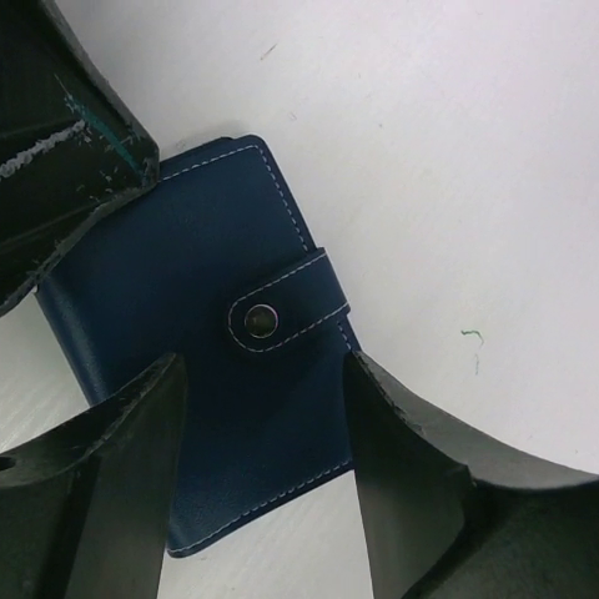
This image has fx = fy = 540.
Prompt: quick check: the wallet left or right of the tool tip
Return JSON.
Response: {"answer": "left"}

Prompt: How far must the end effector move forward until its tips are level with the wallet? (in millimetres) Return JSON.
Response: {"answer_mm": 18}

